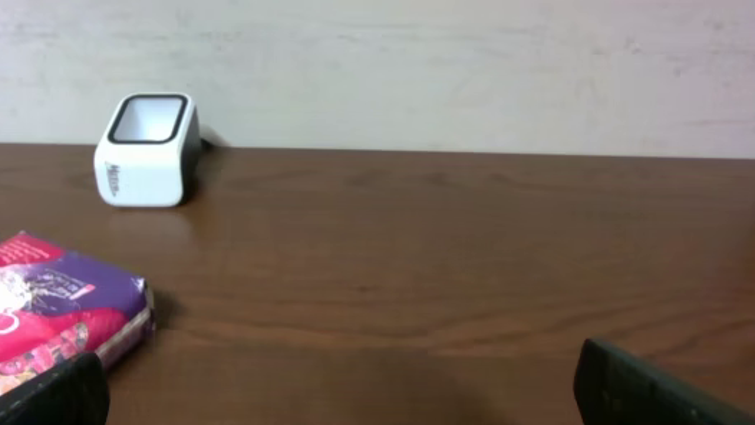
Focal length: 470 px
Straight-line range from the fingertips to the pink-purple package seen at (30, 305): 244 mm.
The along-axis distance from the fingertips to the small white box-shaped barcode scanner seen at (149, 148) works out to 376 mm.
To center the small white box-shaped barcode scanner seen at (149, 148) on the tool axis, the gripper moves 183 mm left and 57 mm down.
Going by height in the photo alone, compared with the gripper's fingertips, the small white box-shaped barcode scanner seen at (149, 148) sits higher.
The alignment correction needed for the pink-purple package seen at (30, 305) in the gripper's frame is 174 mm left and 85 mm down.
